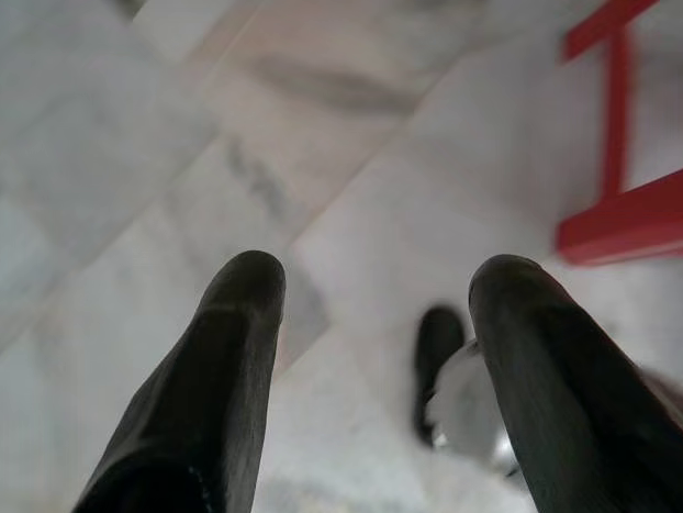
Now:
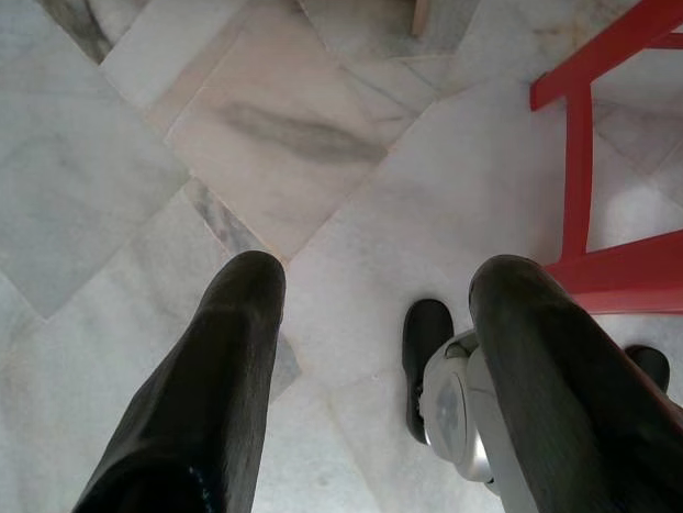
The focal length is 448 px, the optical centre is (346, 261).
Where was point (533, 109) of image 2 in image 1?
[567, 60]
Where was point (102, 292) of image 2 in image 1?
[136, 244]
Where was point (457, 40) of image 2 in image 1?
out of view
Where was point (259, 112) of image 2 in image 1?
[291, 65]
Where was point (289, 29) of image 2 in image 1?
out of view
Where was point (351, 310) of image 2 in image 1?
[382, 261]
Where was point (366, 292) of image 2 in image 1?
[397, 244]
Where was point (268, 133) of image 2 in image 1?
[300, 86]
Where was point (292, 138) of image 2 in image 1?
[324, 91]
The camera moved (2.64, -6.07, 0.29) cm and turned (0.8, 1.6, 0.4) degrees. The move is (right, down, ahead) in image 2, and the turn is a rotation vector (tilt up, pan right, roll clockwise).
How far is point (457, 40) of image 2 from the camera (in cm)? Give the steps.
Match in image 1: out of view, so can't triangulate
Depth by eye ≈ 64.2 cm
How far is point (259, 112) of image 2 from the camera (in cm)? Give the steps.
Match in image 1: (291, 65)
Lens distortion: small
Corrected for the turn = (291, 65) rotated by (-0.8, -1.6, -0.4) degrees = (277, 72)
Disparity in y = 72 - 112 = -40 px
Pixels from centre = 72 - 261 = -189 px
Depth = (focal length * move down - pixels from centre * move ahead) / disparity = (448 * (-6.07) - (-189) * 0.29) / (-40) = (-2719.36 - (-54.81)) / (-40) = -2664.55 / (-40) = 66.6 cm
